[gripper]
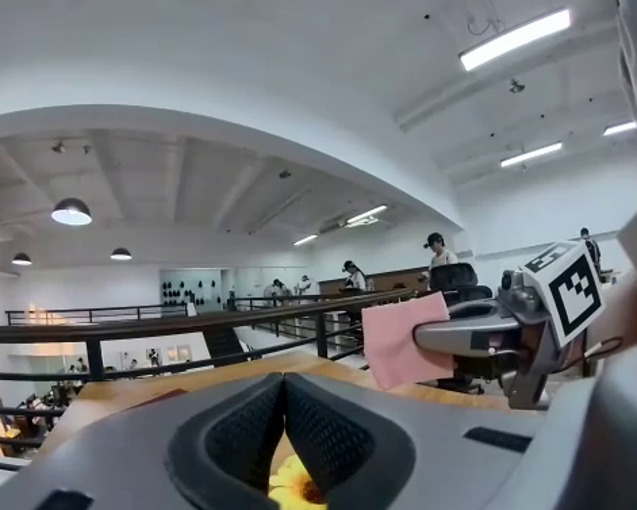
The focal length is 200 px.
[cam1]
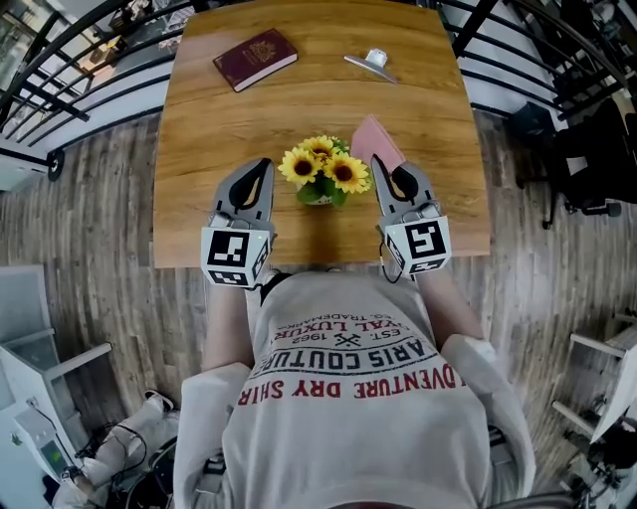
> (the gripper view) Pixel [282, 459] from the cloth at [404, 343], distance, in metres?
0.32 meters
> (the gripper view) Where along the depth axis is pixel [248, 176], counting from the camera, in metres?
3.90 meters
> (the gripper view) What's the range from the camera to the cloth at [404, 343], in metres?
0.21 meters
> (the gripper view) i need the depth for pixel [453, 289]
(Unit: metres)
1.24 meters
